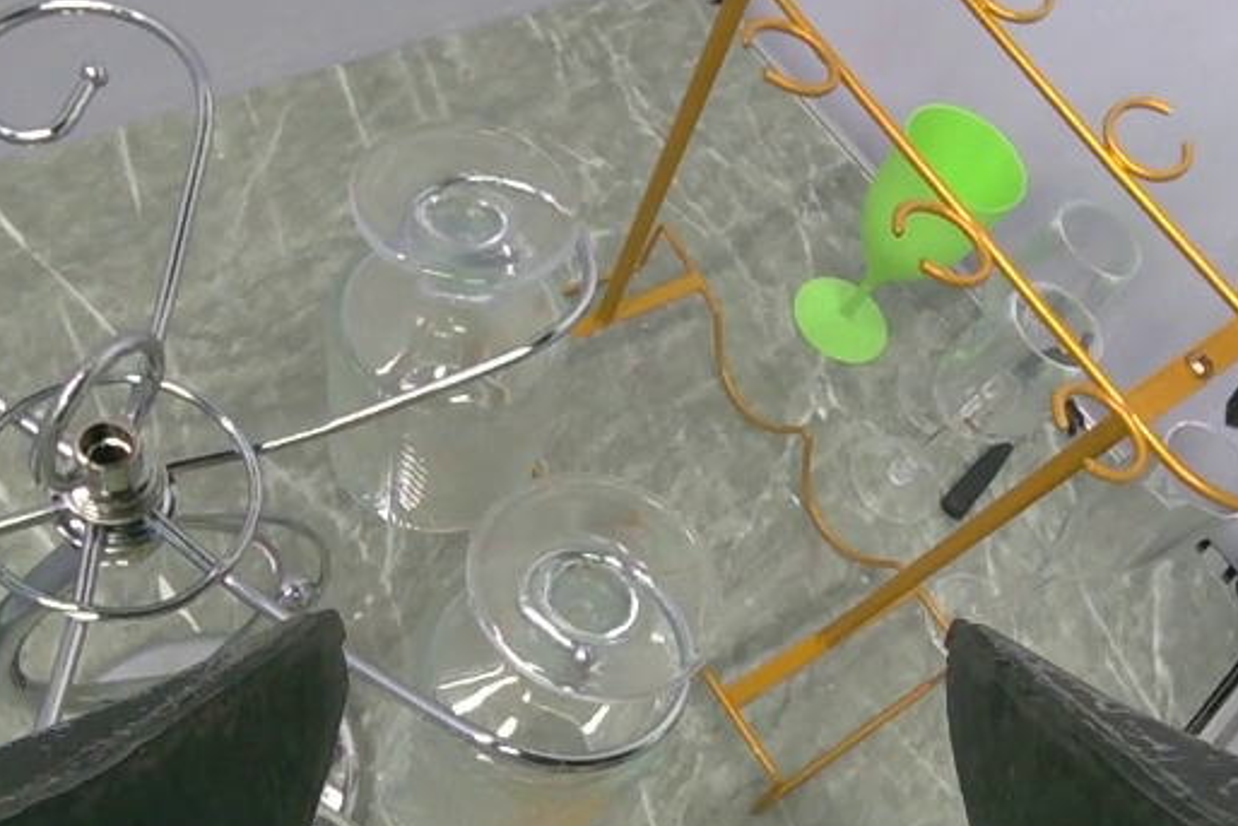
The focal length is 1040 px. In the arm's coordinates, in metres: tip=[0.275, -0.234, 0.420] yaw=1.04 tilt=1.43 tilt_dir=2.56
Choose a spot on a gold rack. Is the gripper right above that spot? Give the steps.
Gold rack: pixel (1135, 403)
Going straight down, the gripper lands at: (538, 770)
Gap right in the image ≈ 0.177 m
Gap up in the image ≈ 0.133 m
Image right, in the arm's axes = (cos(yaw), sin(yaw)) = (cos(1.04), sin(1.04)) = (0.506, 0.862)
Image up, in the arm's axes = (-sin(yaw), cos(yaw)) = (-0.862, 0.506)
Move = gap right · image right + gap up · image up = 0.177 · (0.506, 0.862) + 0.133 · (-0.862, 0.506) = (-0.025, 0.220) m
New position = tip + move = (0.275, -0.234) + (-0.025, 0.220) = (0.250, -0.014) m
Distance to move = √((-0.025)² + 0.220²) = 0.221 m
Lined up (within 0.02 m)? 0.221 ≥ 0.02, so no
